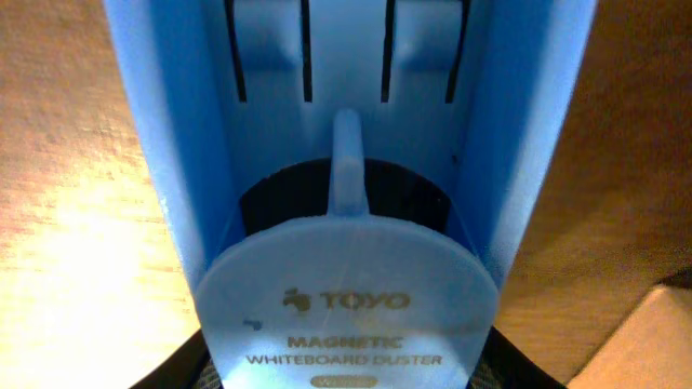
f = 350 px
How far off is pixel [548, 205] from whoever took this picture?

3 inches from the camera.

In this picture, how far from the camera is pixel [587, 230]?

Estimated at 3 inches.

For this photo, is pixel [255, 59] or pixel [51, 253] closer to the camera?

That's pixel [255, 59].

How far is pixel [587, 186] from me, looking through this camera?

Depth: 3 inches.

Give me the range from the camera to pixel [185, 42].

Estimated at 2 inches.

